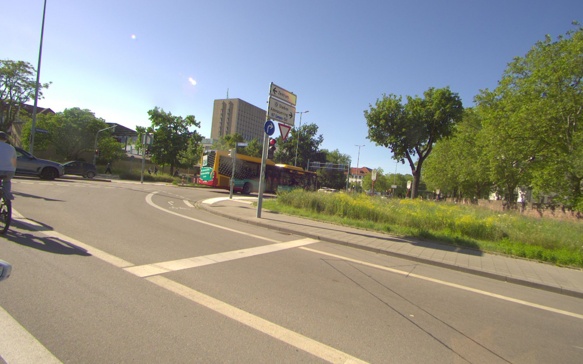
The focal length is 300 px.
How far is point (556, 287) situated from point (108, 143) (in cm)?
5040

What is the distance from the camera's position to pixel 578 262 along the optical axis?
346 inches

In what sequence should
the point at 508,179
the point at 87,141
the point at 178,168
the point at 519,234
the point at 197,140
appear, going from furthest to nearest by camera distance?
the point at 178,168 > the point at 197,140 > the point at 508,179 > the point at 87,141 > the point at 519,234

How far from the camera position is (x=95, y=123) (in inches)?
1536

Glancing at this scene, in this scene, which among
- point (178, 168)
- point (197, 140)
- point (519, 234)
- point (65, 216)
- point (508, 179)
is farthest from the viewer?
point (178, 168)

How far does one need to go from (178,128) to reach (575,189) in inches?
2258

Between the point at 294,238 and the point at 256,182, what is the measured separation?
55.4ft

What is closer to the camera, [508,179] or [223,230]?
[223,230]

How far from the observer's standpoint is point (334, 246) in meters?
8.80

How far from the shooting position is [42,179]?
1850 cm

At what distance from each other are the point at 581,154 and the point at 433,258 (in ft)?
83.6

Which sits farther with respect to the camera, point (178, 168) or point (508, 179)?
point (178, 168)

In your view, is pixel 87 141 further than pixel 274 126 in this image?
Yes

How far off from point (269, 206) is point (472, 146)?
113ft

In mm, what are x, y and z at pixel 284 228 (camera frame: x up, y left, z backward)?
(-1298, 306, -10432)

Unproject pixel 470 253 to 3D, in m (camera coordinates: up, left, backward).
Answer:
(-1.91, -5.57, -9.38)

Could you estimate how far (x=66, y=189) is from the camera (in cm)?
1443

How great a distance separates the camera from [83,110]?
4263cm

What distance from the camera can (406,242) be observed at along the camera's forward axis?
10255 millimetres

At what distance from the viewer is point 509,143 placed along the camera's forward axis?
36331 millimetres

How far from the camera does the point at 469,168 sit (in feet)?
133

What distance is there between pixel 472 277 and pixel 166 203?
12.8 m

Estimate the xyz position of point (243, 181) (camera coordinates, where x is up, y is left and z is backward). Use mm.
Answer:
(658, 4091, -24915)
